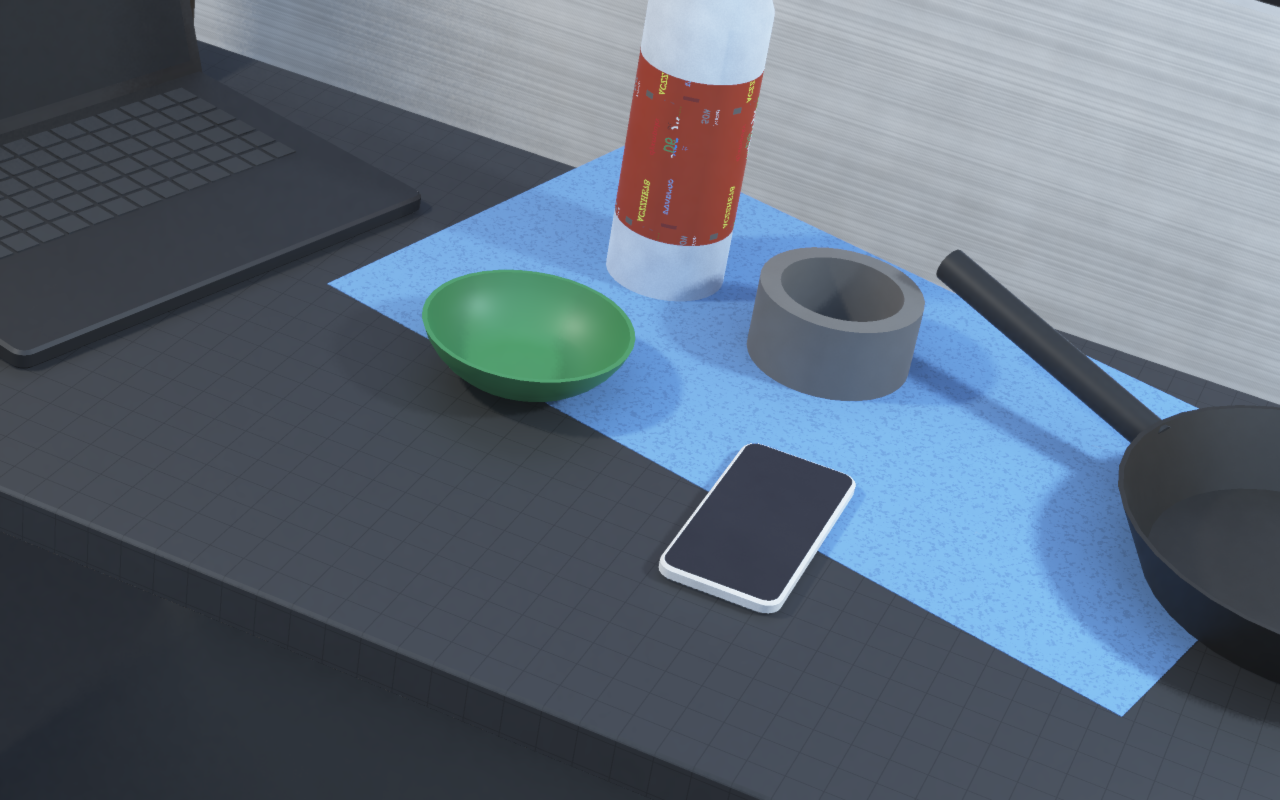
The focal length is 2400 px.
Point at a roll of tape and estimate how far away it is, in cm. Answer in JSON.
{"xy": [828, 343], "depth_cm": 141.0}
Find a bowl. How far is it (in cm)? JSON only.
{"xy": [527, 333], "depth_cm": 143.1}
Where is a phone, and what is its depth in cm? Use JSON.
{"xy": [758, 528], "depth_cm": 129.1}
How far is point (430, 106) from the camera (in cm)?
209.1
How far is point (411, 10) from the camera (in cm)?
205.5
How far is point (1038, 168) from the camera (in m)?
1.887
